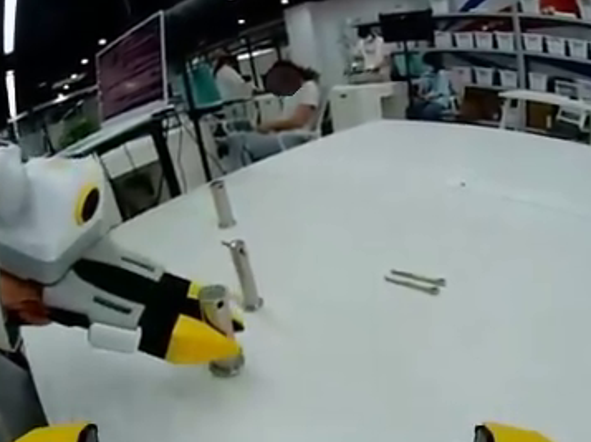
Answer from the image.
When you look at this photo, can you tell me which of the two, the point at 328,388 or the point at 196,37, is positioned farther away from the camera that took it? point at 196,37
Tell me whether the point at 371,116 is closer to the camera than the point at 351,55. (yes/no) Yes
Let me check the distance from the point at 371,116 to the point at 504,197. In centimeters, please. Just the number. 319.5
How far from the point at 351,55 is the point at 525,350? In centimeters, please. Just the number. 593.0
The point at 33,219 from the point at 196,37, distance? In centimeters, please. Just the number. 204.1
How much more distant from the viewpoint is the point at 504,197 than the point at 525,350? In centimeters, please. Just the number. 24.7
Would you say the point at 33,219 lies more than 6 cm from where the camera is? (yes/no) Yes
